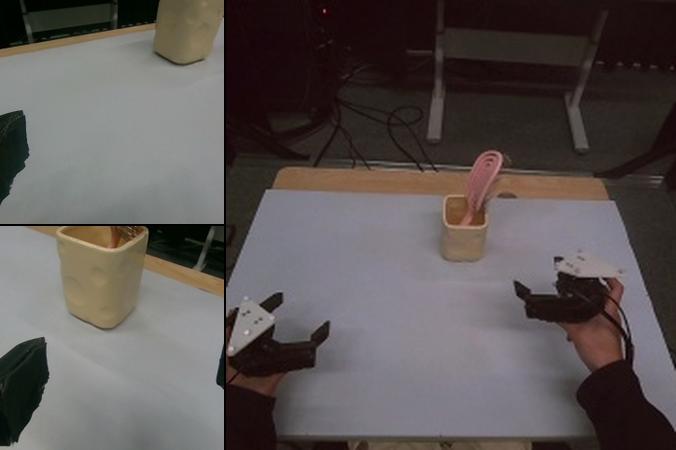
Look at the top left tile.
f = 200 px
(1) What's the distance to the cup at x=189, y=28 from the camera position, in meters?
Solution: 0.305 meters
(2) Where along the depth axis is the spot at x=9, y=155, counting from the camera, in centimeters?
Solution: 7.3 centimeters
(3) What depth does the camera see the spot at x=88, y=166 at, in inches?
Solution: 7.3 inches
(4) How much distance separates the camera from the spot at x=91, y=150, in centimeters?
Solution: 20.1 centimeters
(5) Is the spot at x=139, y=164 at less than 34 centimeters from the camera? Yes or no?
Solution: yes
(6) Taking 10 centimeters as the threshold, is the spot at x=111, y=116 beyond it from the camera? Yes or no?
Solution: yes
